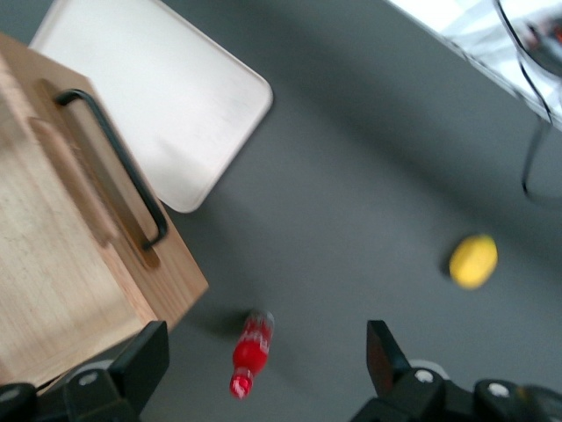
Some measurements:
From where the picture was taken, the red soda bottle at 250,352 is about 48.7 cm away.
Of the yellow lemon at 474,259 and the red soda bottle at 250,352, the red soda bottle is taller.
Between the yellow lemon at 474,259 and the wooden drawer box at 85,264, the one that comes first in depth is the wooden drawer box.
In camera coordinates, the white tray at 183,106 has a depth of 57.0 cm.
